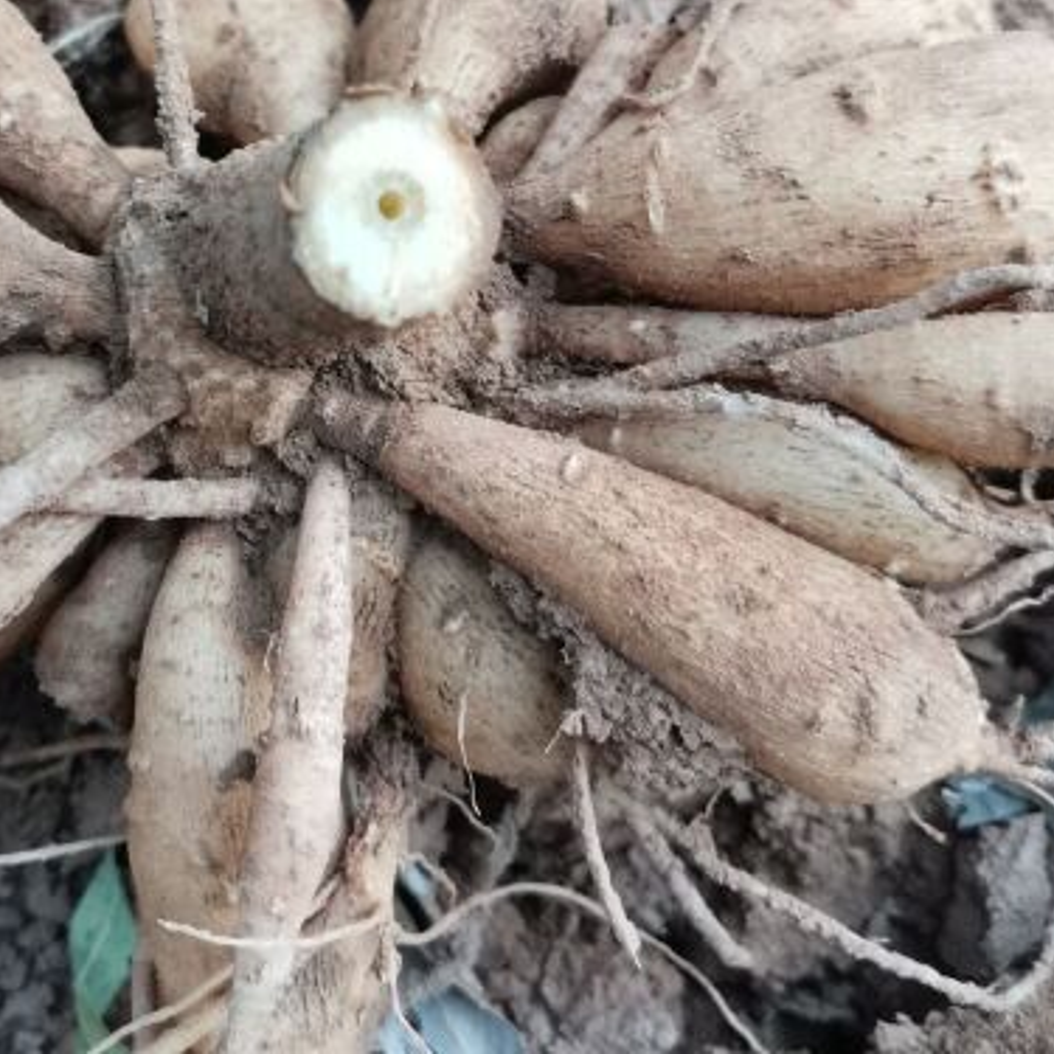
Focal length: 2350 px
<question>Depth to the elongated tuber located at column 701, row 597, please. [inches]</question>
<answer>I'd say 12 in.</answer>
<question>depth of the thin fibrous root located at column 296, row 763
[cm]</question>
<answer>The thin fibrous root located at column 296, row 763 sits about 30 cm away.</answer>
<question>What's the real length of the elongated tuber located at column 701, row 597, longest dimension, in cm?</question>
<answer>I make the elongated tuber located at column 701, row 597 about 10 cm.</answer>
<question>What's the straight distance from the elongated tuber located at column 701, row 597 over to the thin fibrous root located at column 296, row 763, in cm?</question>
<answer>About 6 cm.</answer>
